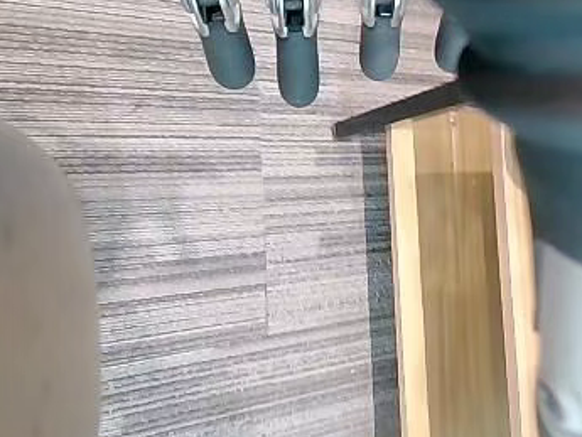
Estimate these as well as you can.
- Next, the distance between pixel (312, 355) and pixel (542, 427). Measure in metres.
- 0.574 m.
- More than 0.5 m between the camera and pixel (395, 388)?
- Yes.
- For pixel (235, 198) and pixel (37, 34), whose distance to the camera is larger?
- Pixel (235, 198).
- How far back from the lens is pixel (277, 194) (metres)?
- 0.616 m.
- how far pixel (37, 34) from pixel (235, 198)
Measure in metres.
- 0.261 m.
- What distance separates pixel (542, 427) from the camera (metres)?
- 0.083 m.
